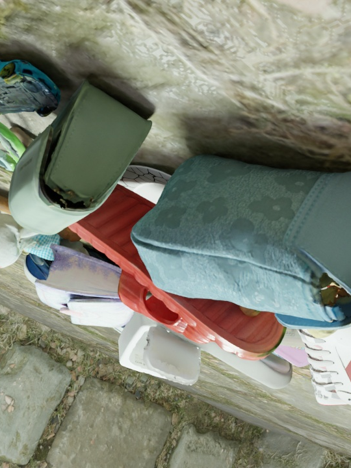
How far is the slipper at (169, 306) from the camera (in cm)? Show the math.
Opposite edges: (97, 209), (260, 359)
Real size across the view ≈ 20.2 cm
Size in pixels = √((260 - 97)² + (359 - 209)²) = 222 px
Focal length ≈ 600 px
Depth = focal length × real size / size in pixels = 600 × 20.2 / 222 = 54.6 cm
